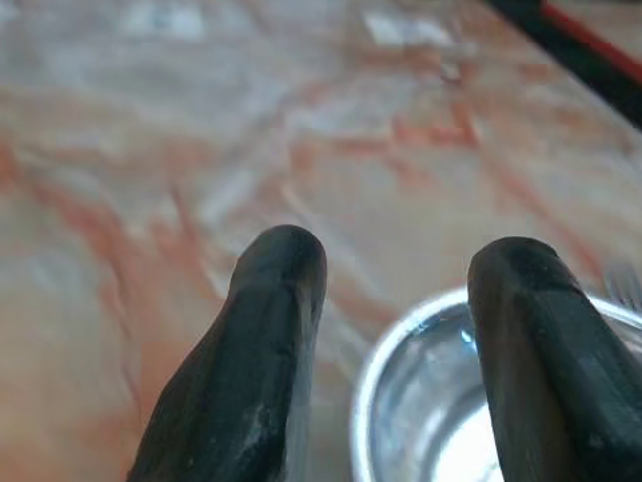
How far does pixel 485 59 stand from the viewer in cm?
59.5

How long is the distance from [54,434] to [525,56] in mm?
601

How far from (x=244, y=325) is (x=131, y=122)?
388 mm

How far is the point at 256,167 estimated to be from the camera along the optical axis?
0.375 m

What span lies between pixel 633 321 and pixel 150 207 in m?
0.266

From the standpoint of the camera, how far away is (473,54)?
604mm

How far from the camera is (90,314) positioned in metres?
0.262

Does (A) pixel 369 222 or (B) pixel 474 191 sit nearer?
(A) pixel 369 222

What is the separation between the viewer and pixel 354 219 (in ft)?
1.090

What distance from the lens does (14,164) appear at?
1.189 feet

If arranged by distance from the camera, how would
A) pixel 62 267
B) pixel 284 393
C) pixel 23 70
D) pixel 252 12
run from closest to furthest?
pixel 284 393 < pixel 62 267 < pixel 23 70 < pixel 252 12

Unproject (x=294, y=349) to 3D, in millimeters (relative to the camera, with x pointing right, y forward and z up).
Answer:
(-3, 69, -14)

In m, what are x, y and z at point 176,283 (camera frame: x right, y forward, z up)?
(-0.074, 0.280, -0.022)

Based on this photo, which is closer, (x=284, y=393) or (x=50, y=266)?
(x=284, y=393)

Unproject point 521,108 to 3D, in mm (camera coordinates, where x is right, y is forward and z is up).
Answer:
(187, 488, 124)

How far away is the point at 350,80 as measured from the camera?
0.512 meters

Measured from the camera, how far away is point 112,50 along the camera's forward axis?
1.780 ft

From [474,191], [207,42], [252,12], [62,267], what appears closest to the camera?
[62,267]

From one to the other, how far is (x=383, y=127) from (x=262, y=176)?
127mm

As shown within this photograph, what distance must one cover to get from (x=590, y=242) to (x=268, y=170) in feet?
0.713

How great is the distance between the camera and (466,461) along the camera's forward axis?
0.657ft

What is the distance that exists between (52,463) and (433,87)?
440 mm

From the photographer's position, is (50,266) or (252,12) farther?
(252,12)
